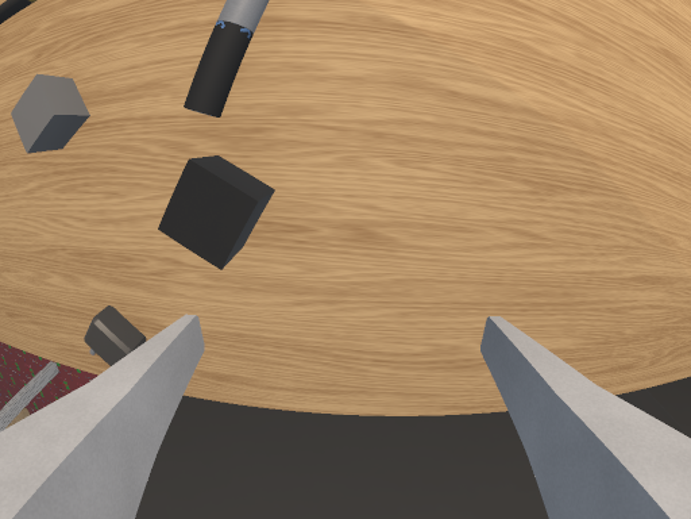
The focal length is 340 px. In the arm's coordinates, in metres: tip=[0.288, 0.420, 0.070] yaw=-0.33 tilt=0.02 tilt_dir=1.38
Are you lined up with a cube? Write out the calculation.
Cube: pixel (215, 208)
Spot straight below the gripper: (343, 264)
Offset right in the picture ≈ -0.051 m
Offset up in the picture ≈ 0.034 m
Picture right, in the arm's axes = (cos(yaw), sin(yaw)) = (cos(-0.33), sin(-0.33)) = (0.946, -0.324)
Picture up, in the arm's axes = (-sin(yaw), cos(yaw)) = (0.324, 0.946)
Move = offset right * picture right + offset up * picture up = -0.051 * (0.946, -0.324) + 0.034 * (0.324, 0.946) = (-0.037, 0.049) m
Goal = tip + move = (0.288, 0.420) + (-0.037, 0.049) = (0.251, 0.469) m
Distance to move = sqrt((-0.037)^2 + 0.049^2) = 0.061 m
Lined up (within 0.02 m)? 0.061 >= 0.02, so no
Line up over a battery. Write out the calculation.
Battery: pixel (224, 56)
Spot straight below the gripper: (343, 264)
Offset right in the picture ≈ -0.051 m
Offset up in the picture ≈ 0.099 m
Picture right, in the arm's axes = (cos(yaw), sin(yaw)) = (cos(-0.33), sin(-0.33)) = (0.946, -0.324)
Picture up, in the arm's axes = (-sin(yaw), cos(yaw)) = (0.324, 0.946)
Move = offset right * picture right + offset up * picture up = -0.051 * (0.946, -0.324) + 0.099 * (0.324, 0.946) = (-0.016, 0.110) m
Goal = tip + move = (0.288, 0.420) + (-0.016, 0.110) = (0.272, 0.530) m
Distance to move = sqrt((-0.016)^2 + 0.110^2) = 0.111 m
Lined up already (within 0.02 m)? 0.111 >= 0.02, so no
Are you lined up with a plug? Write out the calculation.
Plug: pixel (112, 335)
Spot straight below the gripper: (343, 264)
Offset right in the picture ≈ -0.133 m
Offset up in the picture ≈ -0.038 m
Picture right, in the arm's axes = (cos(yaw), sin(yaw)) = (cos(-0.33), sin(-0.33)) = (0.946, -0.324)
Picture up, in the arm's axes = (-sin(yaw), cos(yaw)) = (0.324, 0.946)
Move = offset right * picture right + offset up * picture up = -0.133 * (0.946, -0.324) + (-0.038) * (0.324, 0.946) = (-0.138, 0.007) m
Goal = tip + move = (0.288, 0.420) + (-0.138, 0.007) = (0.150, 0.427) m
Distance to move = sqrt((-0.138)^2 + 0.007^2) = 0.138 m
Lined up (within 0.02 m)? 0.138 >= 0.02, so no
